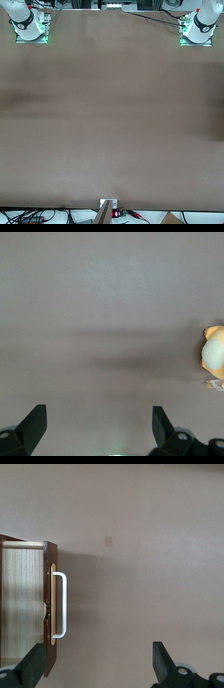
Judging by eye, the surface at (162, 558) is 59.4 cm from the camera.
The real-world distance between the surface at (90, 547) and the white bar handle @ (64, 605) is approximately 21.9 cm.
The z-distance from the camera to the surface at (120, 662) is 62.7 cm.
Relative to the camera, the white bar handle @ (64, 605) sits at a depth of 46.3 cm.
Out of the surface at (27, 556) and the surface at (103, 662), closest to the camera is the surface at (27, 556).
The range from the camera to the surface at (137, 506) is 58.0 cm.
Between the surface at (157, 658) and the surface at (90, 547), the one that lies farther from the camera is the surface at (90, 547).
